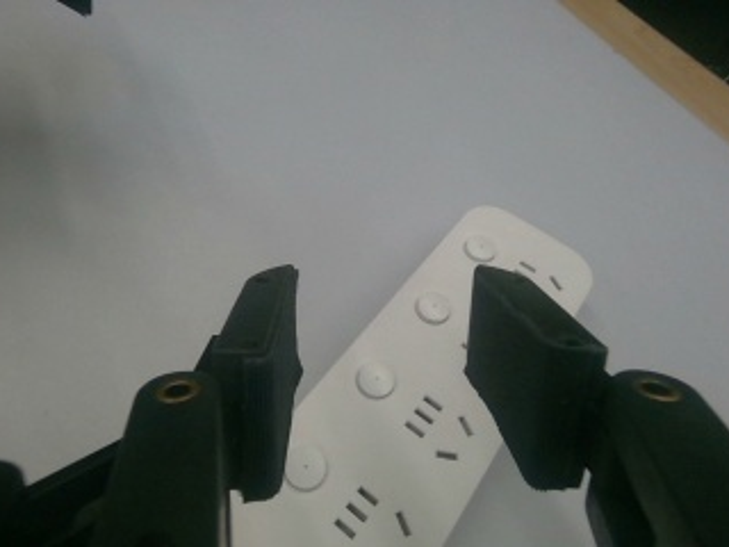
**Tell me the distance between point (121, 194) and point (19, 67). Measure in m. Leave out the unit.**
0.138

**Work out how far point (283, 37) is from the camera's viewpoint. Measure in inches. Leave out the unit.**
14.6

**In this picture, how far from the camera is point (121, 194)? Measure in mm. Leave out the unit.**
264

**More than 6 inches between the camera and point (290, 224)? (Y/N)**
Y

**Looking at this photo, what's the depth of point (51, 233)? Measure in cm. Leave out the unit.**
24.3

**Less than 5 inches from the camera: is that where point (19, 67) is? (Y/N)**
N

